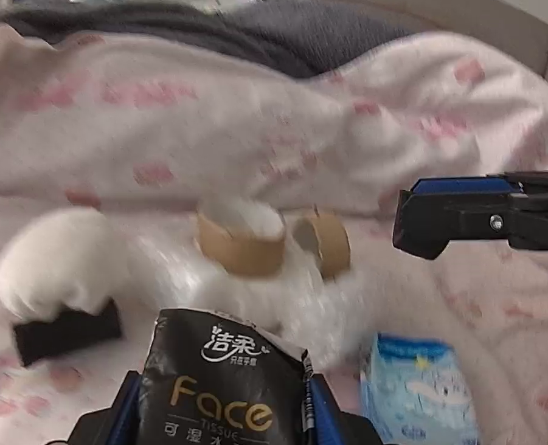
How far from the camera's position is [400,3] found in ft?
5.20

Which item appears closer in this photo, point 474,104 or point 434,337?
point 434,337

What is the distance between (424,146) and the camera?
12.94 inches

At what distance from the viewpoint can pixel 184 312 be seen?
0.12 m

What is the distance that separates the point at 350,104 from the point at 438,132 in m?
0.10

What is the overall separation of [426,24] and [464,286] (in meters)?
1.74

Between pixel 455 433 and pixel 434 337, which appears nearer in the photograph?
pixel 455 433

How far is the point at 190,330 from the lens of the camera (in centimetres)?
11.1

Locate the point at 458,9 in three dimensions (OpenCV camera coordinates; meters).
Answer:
(0.935, -1.086, 1.470)

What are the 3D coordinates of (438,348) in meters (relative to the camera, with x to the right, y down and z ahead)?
(0.090, 0.063, 0.178)

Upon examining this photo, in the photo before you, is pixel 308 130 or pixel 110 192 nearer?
pixel 110 192

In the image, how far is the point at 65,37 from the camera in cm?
28.4

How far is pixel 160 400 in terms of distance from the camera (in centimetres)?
9.0

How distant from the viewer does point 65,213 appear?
0.514 ft

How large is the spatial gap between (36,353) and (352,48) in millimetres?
382

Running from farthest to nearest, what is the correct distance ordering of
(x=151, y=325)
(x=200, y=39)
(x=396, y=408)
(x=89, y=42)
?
1. (x=200, y=39)
2. (x=89, y=42)
3. (x=151, y=325)
4. (x=396, y=408)

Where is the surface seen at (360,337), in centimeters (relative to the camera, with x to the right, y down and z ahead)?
(4.0, 5.0, 16.1)

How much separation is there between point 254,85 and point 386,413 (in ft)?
0.91

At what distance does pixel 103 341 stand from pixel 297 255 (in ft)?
0.35

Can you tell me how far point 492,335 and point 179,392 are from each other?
23.1cm

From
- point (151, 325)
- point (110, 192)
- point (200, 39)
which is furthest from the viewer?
point (200, 39)

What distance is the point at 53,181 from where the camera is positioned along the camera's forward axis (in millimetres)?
250

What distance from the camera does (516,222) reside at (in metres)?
0.11
